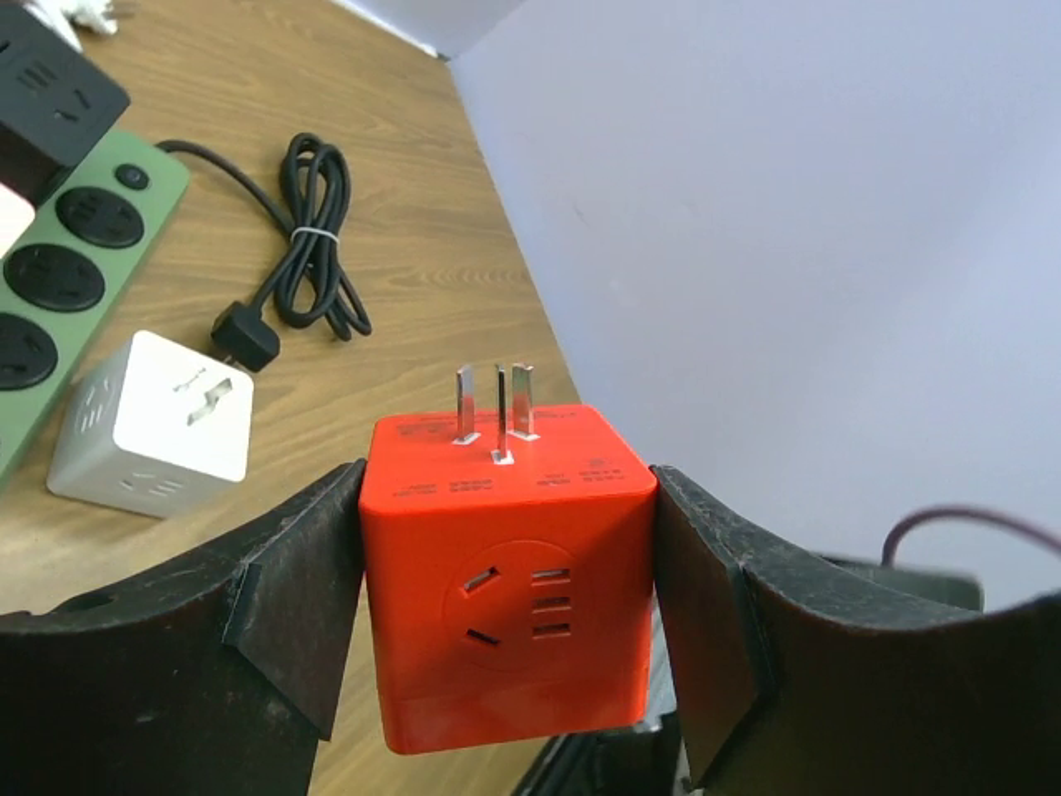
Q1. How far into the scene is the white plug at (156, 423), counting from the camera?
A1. It's about 274 mm away.

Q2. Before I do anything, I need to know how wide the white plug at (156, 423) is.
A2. I'd put it at 81 mm.

